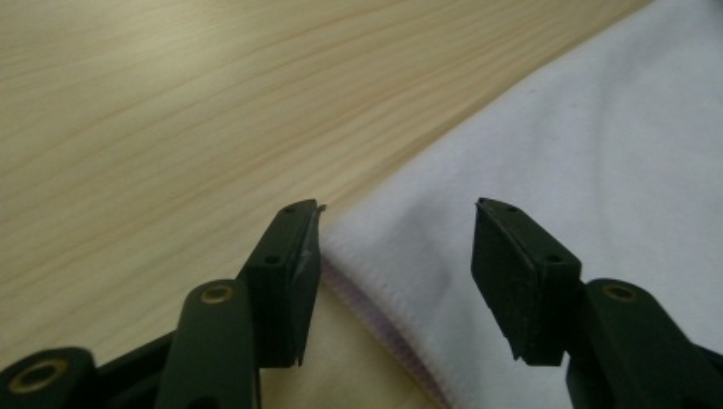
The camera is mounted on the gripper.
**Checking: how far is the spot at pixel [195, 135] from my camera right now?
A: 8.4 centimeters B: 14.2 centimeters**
B

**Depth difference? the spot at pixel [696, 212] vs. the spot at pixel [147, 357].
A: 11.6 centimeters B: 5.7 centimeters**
A

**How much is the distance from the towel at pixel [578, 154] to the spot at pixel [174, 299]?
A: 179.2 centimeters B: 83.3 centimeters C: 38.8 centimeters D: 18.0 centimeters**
D

